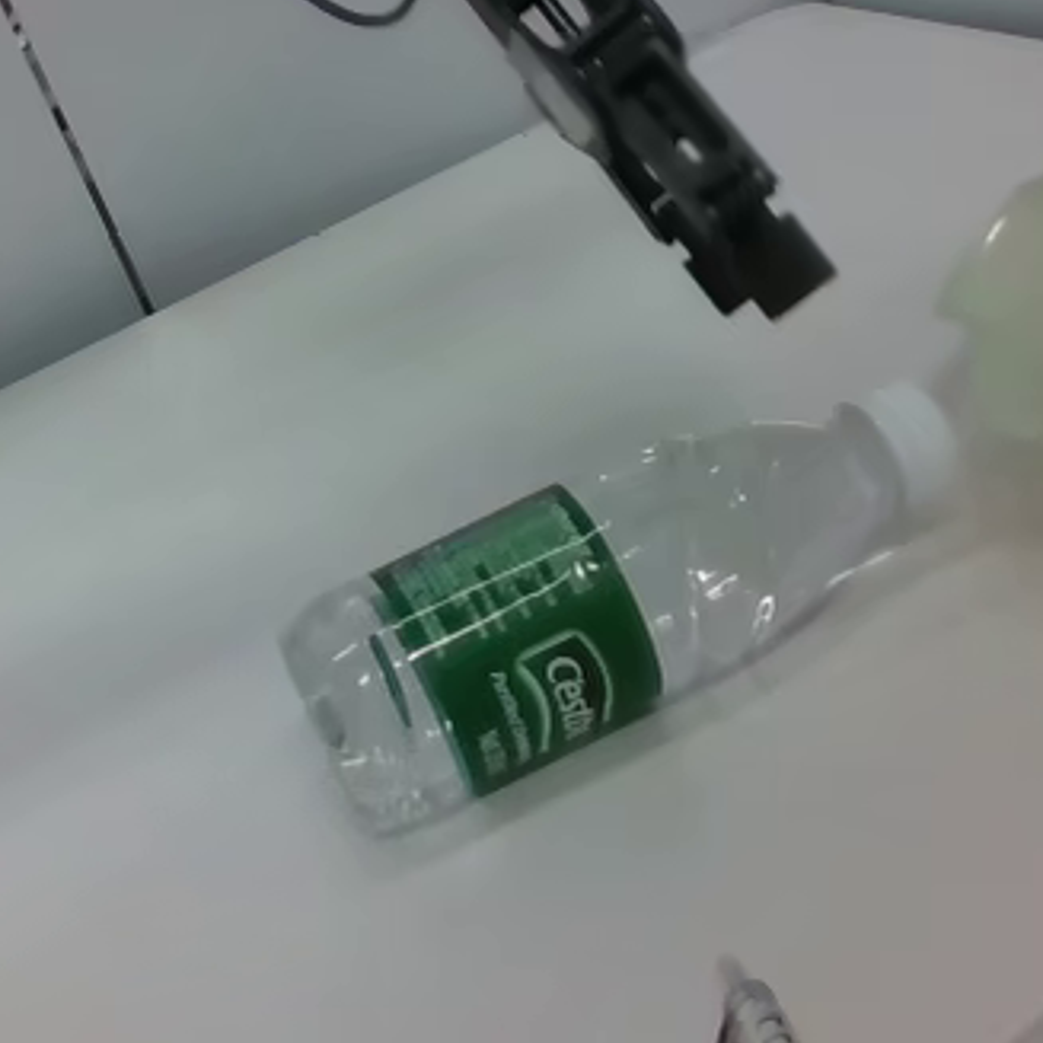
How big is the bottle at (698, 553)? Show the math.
True span ≈ 17.7 cm
Endpoints: (321, 734), (951, 433)
Span in the image = √((951 − 321)² + (734 − 433)²) = 698 px
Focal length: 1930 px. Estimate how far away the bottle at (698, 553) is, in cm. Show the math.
Depth = focal length × true span ÷ span in the image = 1930 × 17.7 ÷ 698 = 48.9 cm
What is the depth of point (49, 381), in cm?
87.4
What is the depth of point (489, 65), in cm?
93.3
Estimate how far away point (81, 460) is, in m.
0.776
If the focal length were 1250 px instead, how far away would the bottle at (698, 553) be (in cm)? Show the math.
Depth = focal length × true span ÷ span in the image = 1250 × 17.7 ÷ 698 = 31.7 cm
